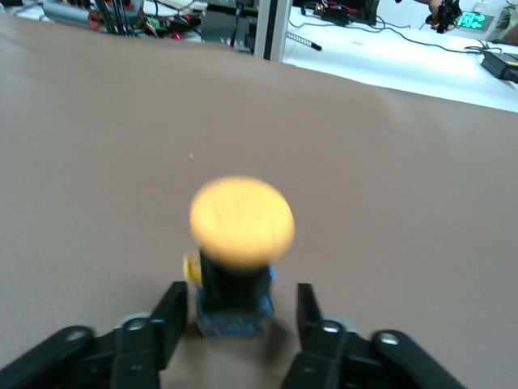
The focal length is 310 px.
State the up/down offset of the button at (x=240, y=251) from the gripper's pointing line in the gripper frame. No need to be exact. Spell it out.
Up five centimetres
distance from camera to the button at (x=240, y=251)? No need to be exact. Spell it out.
Eleven centimetres
